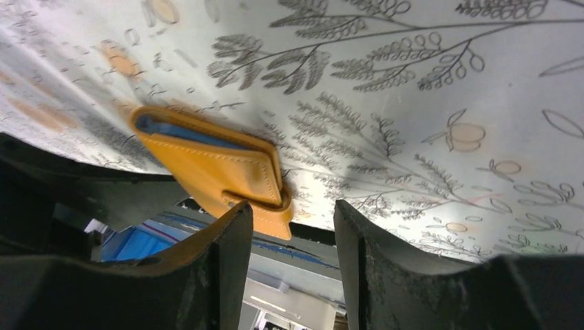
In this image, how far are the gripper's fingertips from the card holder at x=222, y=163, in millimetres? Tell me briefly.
approx 40 millimeters
